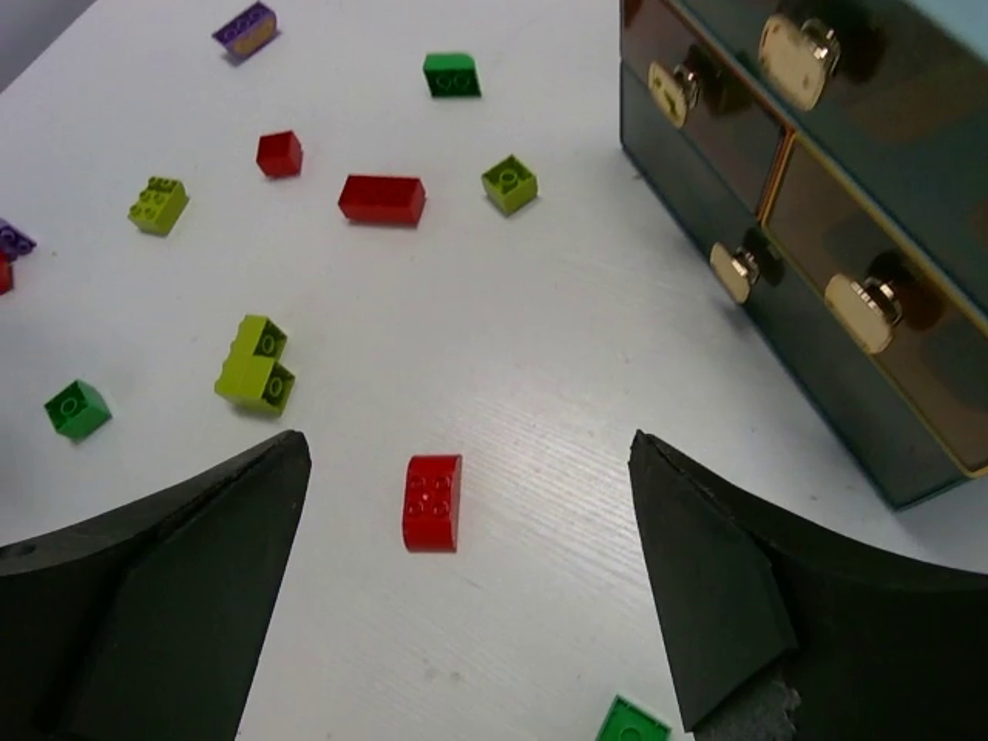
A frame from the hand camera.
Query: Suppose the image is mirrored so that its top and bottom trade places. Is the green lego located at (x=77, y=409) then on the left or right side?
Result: left
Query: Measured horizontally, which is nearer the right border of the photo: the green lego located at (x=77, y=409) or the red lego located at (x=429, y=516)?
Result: the red lego
